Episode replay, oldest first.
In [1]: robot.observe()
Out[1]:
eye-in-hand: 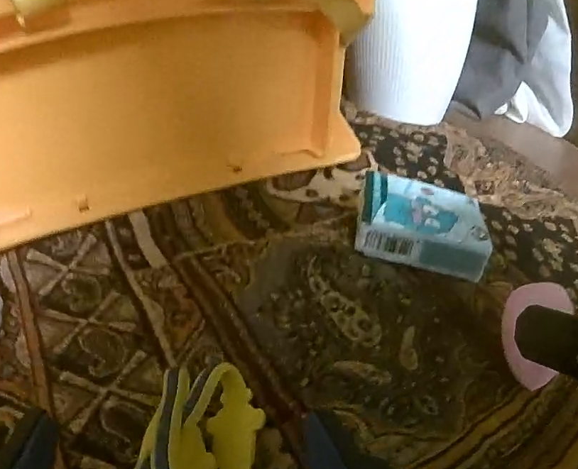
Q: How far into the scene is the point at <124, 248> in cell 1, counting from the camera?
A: 21.6 centimeters.
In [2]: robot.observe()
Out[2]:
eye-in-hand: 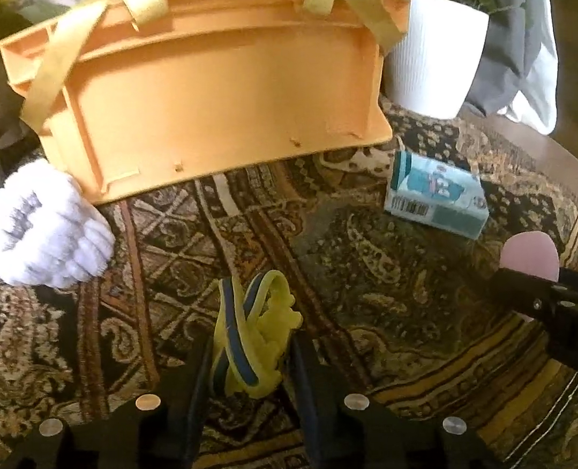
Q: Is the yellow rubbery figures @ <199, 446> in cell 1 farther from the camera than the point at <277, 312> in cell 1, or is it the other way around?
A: The point at <277, 312> in cell 1.
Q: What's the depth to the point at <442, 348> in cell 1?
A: 18.7 centimeters.
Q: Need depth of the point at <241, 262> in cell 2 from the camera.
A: 18.5 centimeters.
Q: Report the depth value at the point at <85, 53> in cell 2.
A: 14.0 centimeters.
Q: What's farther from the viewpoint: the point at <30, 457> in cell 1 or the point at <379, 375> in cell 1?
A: The point at <379, 375> in cell 1.
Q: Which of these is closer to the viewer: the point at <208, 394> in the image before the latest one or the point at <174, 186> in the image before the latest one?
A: The point at <208, 394> in the image before the latest one.
